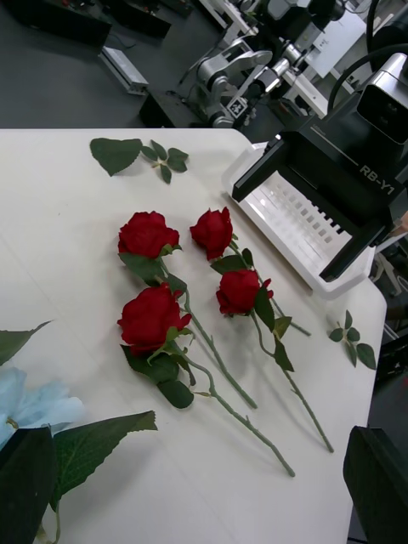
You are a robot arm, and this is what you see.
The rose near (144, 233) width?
~0.081m
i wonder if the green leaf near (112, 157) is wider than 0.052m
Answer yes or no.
Yes
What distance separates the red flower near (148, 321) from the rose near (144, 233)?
~0.130m
